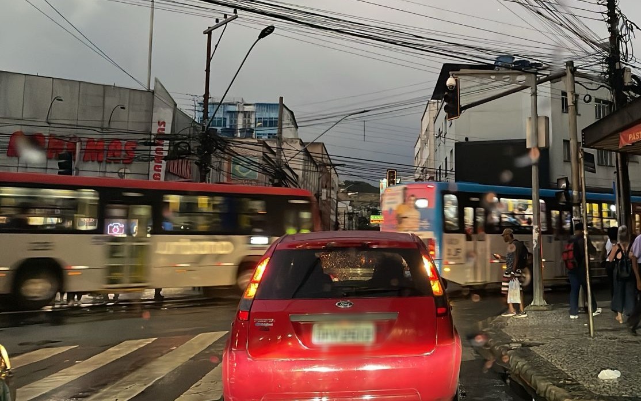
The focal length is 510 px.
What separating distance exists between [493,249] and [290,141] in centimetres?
4896

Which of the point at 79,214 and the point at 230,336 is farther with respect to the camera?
the point at 79,214

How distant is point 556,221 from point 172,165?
19153 mm

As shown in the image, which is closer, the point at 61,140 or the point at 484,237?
the point at 484,237

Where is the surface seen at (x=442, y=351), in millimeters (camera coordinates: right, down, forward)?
(830, 1022, 3492)

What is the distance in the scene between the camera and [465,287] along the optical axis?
50.1ft

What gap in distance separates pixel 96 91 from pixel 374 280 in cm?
2563

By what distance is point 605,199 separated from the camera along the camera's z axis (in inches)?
670

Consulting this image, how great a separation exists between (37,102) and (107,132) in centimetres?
339

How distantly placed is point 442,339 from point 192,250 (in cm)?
1008

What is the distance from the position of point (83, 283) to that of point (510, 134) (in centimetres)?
3032

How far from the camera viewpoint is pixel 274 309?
139 inches

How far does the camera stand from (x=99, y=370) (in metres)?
6.30

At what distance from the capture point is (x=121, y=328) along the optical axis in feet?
30.4

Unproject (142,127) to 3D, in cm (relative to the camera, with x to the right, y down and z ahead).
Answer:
(-909, -376, 2634)

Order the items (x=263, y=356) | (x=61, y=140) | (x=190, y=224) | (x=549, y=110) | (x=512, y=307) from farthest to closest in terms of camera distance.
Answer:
(x=549, y=110) → (x=61, y=140) → (x=190, y=224) → (x=512, y=307) → (x=263, y=356)

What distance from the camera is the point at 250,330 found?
350 cm

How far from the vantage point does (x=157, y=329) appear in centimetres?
916

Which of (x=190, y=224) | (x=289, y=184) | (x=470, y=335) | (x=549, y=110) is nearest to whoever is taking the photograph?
(x=470, y=335)

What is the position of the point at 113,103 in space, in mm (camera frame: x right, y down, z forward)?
(-10485, -4885, 26062)

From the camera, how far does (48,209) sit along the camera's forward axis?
11508 millimetres

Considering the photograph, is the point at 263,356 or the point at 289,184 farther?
the point at 289,184

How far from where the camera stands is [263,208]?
45.3 feet
